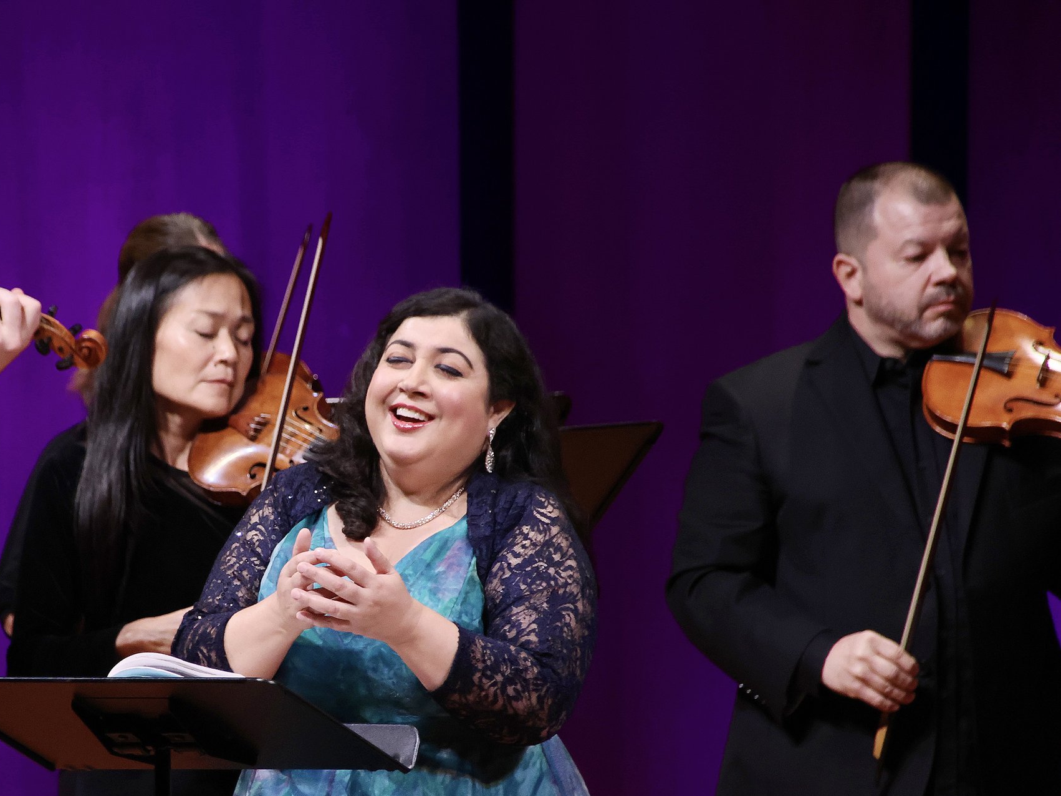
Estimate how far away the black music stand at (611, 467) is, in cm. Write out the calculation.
Opposite edges: (588, 425), (588, 534)
Physical span: about 14.5 cm
Apparent span = 534 - 425 = 109 px
Focal length: about 9330 px
Depth = focal length * physical span / apparent span = 9330 * 14.5 / 109 = 1241.1 cm
